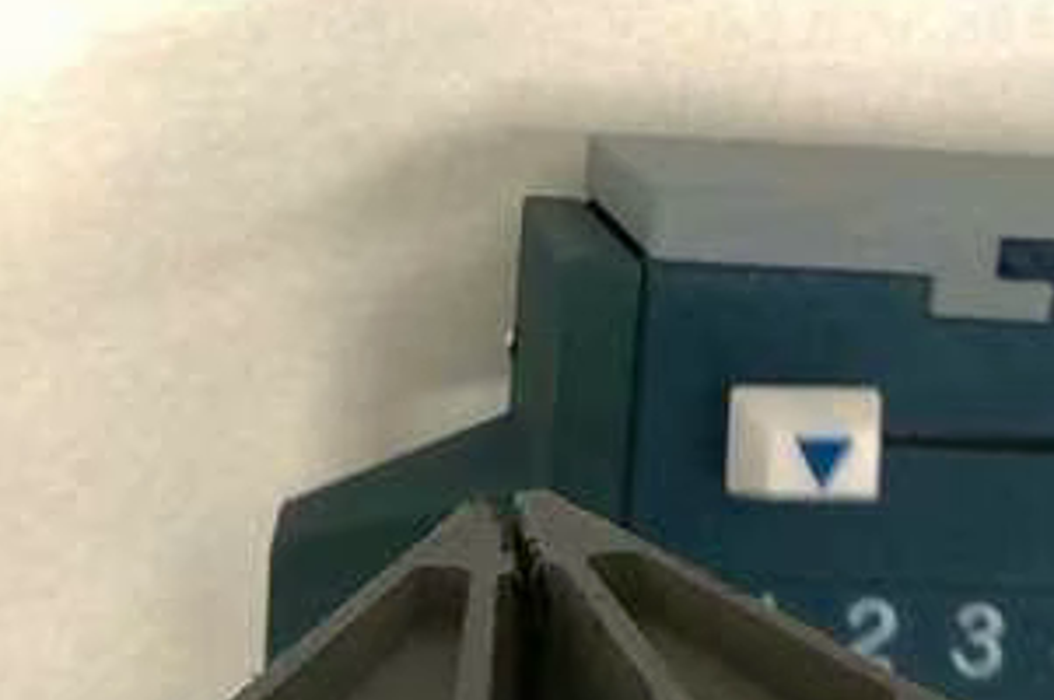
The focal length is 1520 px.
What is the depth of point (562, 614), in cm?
11.6
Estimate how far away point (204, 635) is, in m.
0.300
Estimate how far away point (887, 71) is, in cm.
28.0
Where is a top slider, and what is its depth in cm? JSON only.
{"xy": [800, 449], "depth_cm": 19.7}
